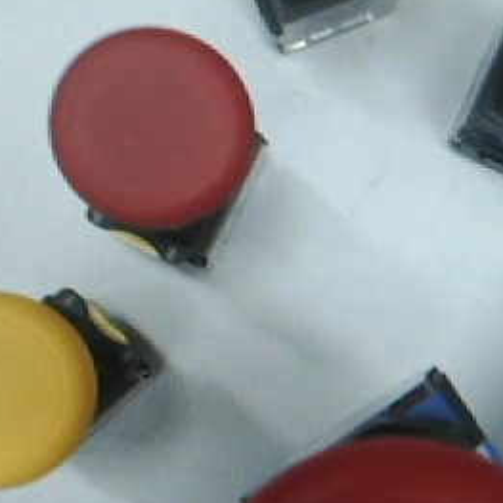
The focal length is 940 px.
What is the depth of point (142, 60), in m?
0.18
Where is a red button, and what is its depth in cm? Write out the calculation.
Location: (152, 129)
Edge pixels: (50, 129), (253, 129)
Apparent span = 253 - 50 = 203 px
Actual span ≈ 3.8 cm
Depth = focal length · actual span / apparent span = 940 · 3.8 / 203 = 17.6 cm
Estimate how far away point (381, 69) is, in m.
0.26
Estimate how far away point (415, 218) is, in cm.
25.9
